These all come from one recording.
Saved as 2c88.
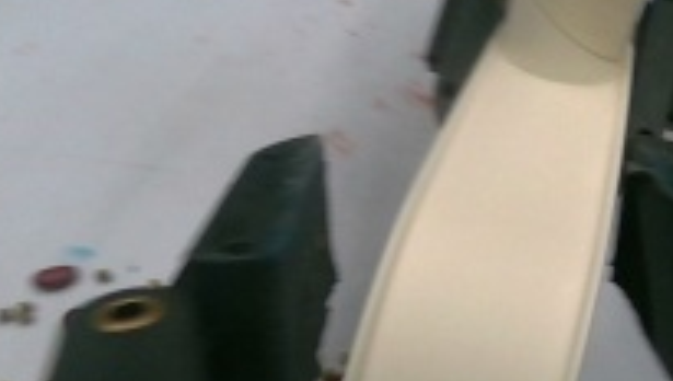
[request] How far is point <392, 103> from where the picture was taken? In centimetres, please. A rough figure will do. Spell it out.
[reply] thirty-one centimetres
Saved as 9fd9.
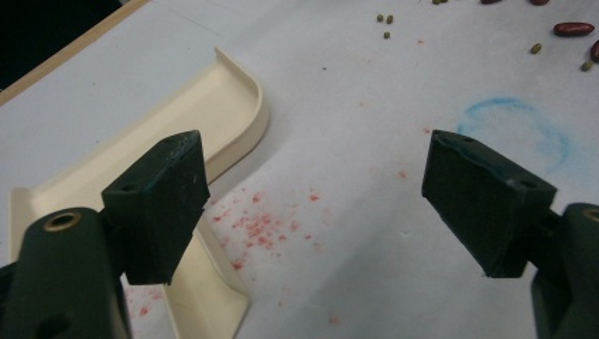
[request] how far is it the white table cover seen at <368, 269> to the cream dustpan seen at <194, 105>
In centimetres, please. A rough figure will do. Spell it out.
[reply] seventeen centimetres
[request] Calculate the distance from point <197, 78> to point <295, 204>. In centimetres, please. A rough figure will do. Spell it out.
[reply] fourteen centimetres
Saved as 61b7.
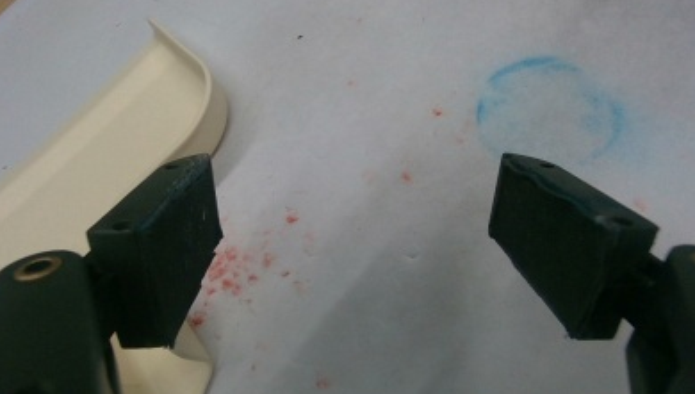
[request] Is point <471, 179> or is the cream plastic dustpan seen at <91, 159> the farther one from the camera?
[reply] the cream plastic dustpan seen at <91, 159>
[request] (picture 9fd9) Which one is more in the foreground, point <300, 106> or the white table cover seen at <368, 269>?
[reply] the white table cover seen at <368, 269>
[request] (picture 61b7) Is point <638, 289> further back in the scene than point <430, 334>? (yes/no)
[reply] no
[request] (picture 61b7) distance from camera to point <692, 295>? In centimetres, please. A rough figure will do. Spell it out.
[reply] six centimetres
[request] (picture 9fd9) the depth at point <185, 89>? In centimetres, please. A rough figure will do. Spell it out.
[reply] twenty-four centimetres
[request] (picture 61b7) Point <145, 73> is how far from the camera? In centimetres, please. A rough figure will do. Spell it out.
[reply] twenty-one centimetres
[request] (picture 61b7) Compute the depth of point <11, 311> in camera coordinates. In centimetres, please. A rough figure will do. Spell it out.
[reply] six centimetres
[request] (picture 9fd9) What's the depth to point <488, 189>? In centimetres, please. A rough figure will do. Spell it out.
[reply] eight centimetres
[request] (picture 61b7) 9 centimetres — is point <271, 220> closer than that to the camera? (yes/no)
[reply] no
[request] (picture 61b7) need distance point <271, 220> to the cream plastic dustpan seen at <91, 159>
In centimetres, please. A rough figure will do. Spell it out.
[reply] eleven centimetres
